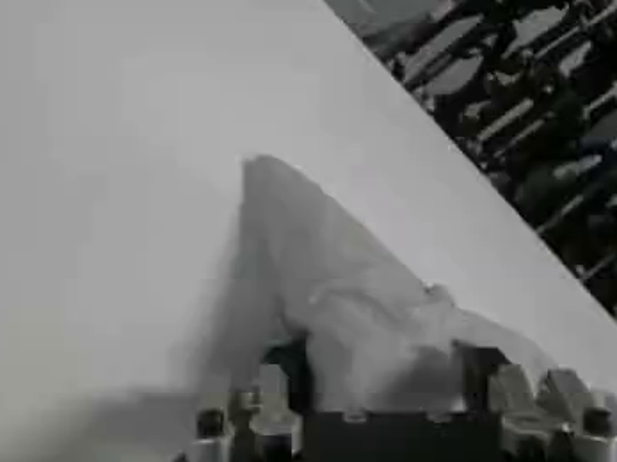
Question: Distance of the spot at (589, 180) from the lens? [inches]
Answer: Close to 54.0 in.

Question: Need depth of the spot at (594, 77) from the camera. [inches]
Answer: 46.8 in.

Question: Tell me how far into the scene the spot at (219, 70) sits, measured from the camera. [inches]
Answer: That's 12.2 in.

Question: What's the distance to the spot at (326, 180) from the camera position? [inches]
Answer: The camera is 13.3 in from the spot at (326, 180).

